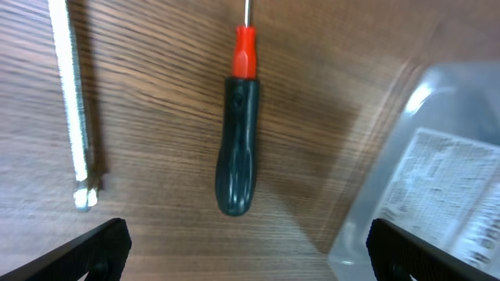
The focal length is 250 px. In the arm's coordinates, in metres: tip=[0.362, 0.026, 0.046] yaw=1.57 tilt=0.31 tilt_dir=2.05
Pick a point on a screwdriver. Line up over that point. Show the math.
Screwdriver: at (237, 161)
Going straight down, the gripper lands at: (227, 182)
Error right in the picture ≈ 0.005 m
Error up in the picture ≈ 0.011 m
Picture right, in the arm's axes = (cos(yaw), sin(yaw)) = (cos(1.57), sin(1.57)) = (0.001, 1.000)
Picture up, in the arm's axes = (-sin(yaw), cos(yaw)) = (-1.000, 0.001)
Move = error right · picture right + error up · picture up = 0.005 · (0.001, 1.000) + 0.011 · (-1.000, 0.001) = (-0.011, 0.005) m
Goal = tip + move = (0.362, 0.026) + (-0.011, 0.005) = (0.351, 0.031) m
Length of the move = √((-0.011)² + 0.005²) = 0.012 m
Lined up before the move (within 0.02 m)? 0.012 < 0.02, so yes
